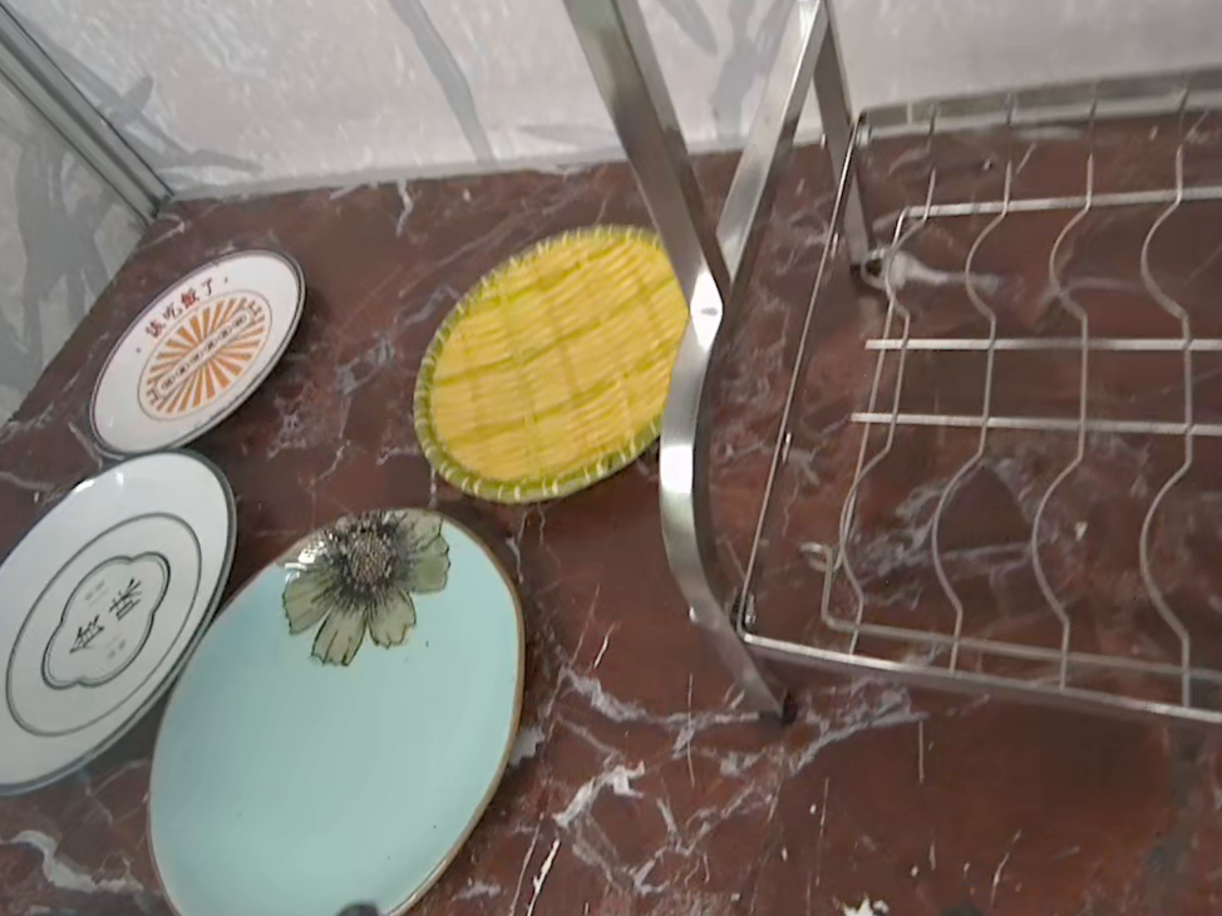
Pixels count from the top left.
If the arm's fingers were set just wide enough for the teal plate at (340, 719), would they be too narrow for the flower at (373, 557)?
no

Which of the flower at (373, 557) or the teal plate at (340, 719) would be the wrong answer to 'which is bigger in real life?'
the flower

